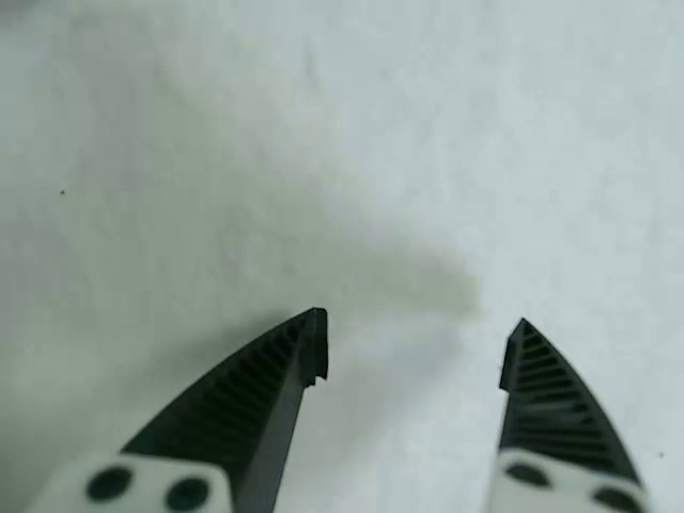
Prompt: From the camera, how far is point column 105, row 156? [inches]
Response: It's roughly 5.0 inches from the lens.

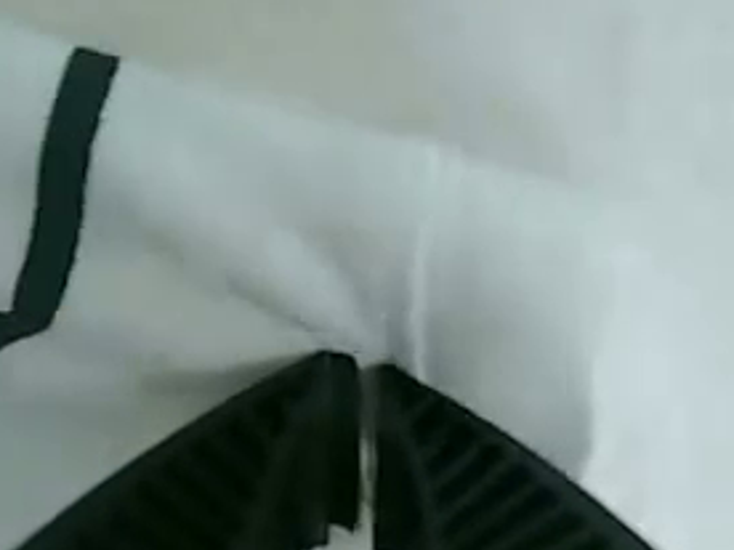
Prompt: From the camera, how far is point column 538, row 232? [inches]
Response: It's roughly 5.1 inches from the lens.

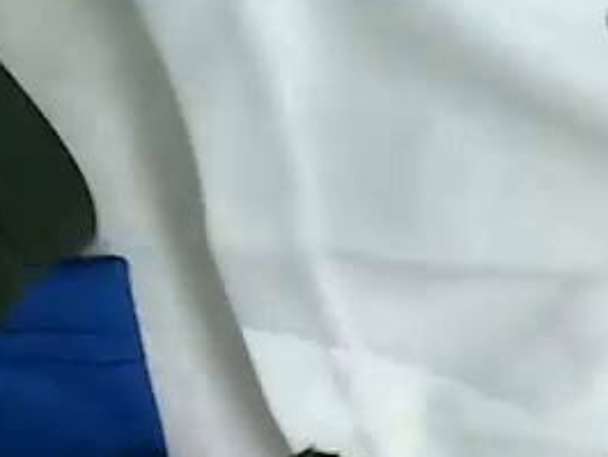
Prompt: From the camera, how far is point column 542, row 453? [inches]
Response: It's roughly 7.8 inches from the lens.

